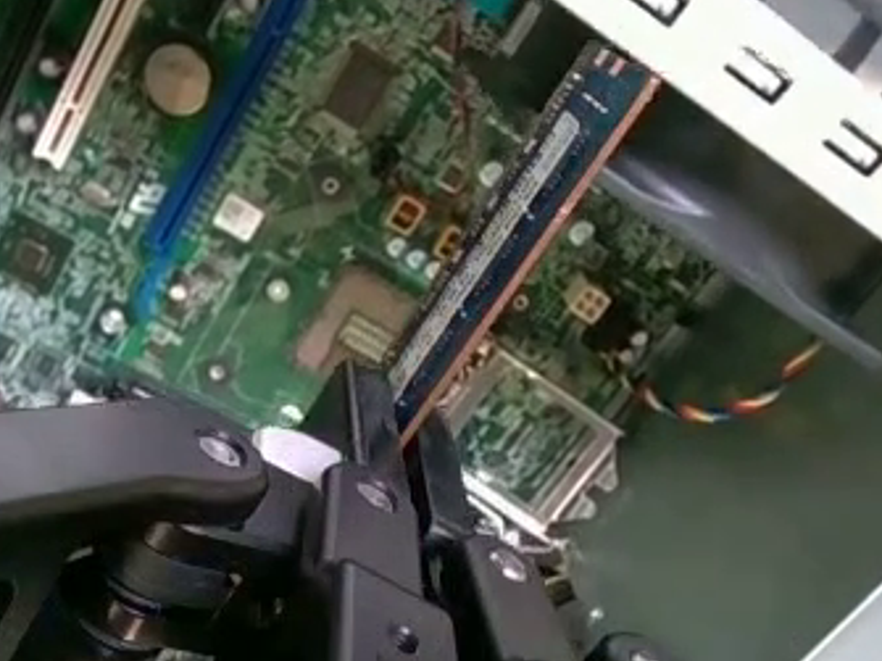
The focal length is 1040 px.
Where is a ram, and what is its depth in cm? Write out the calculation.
Pixel: (517, 235)
Edge pixels: (396, 393), (627, 59)
Size in the image = sqrt((627 - 396)**2 + (393 - 59)**2) = 406 px
Physical size ~ 5.3 cm
Depth = focal length * physical size / size in the image = 1040 * 5.3 / 406 = 13.6 cm
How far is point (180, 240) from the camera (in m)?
0.338
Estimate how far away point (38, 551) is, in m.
0.091
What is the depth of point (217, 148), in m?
0.315
